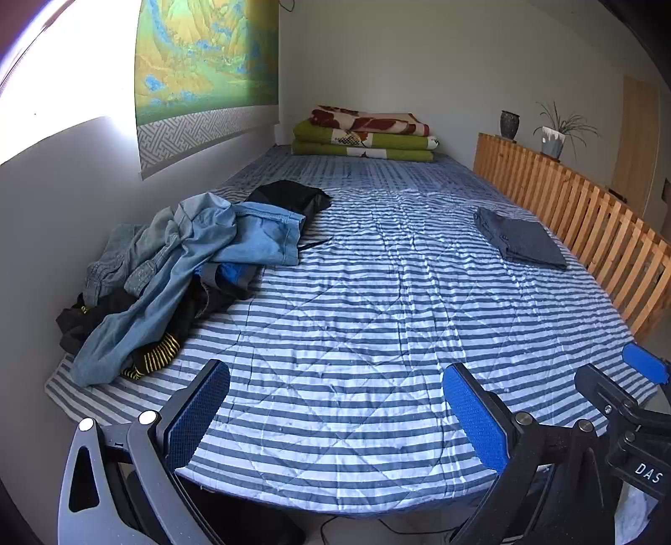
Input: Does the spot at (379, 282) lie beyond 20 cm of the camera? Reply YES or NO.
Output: YES
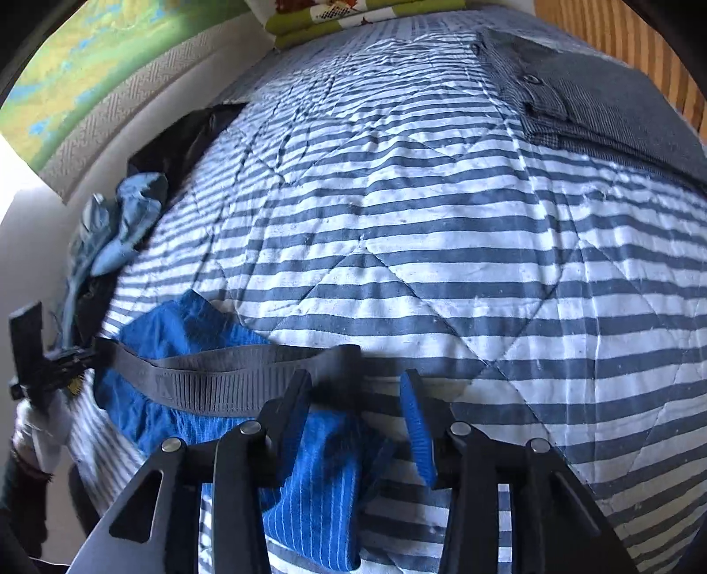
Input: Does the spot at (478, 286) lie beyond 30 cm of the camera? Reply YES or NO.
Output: NO
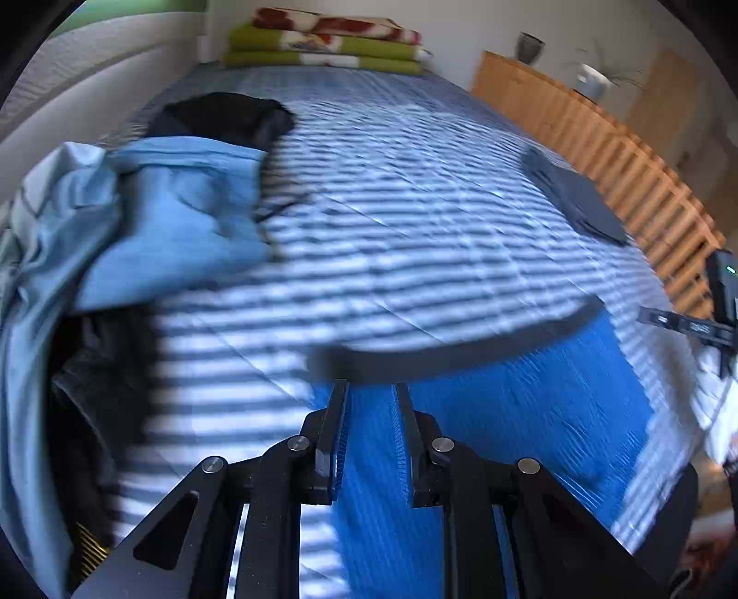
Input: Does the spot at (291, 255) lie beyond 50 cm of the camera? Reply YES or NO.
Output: NO
